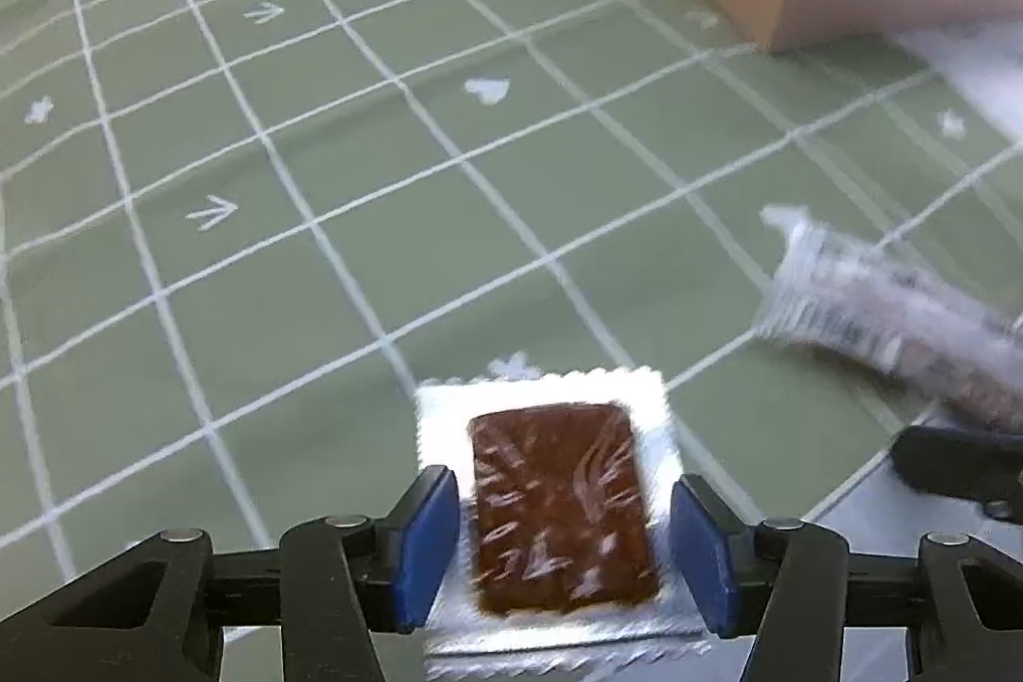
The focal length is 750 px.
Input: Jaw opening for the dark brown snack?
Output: 3.6 centimeters
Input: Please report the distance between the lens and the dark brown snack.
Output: 15.3 centimeters
